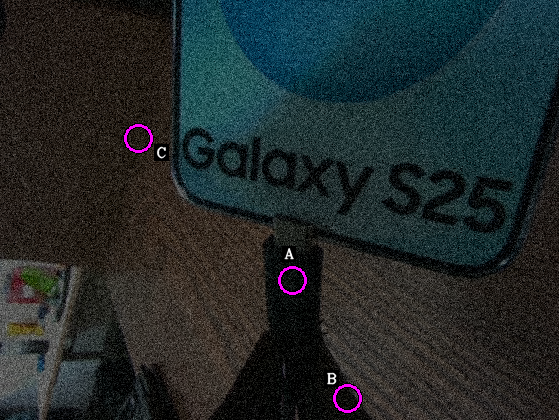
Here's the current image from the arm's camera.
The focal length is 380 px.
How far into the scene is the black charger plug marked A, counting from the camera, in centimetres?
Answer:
Close to 8.2 centimetres.
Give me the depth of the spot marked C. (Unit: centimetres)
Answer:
Roughly 67.9 centimetres.
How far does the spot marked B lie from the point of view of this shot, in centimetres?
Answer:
It's about 6.1 centimetres away.
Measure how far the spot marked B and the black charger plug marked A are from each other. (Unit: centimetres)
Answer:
My estimate is 2.8 centimetres.
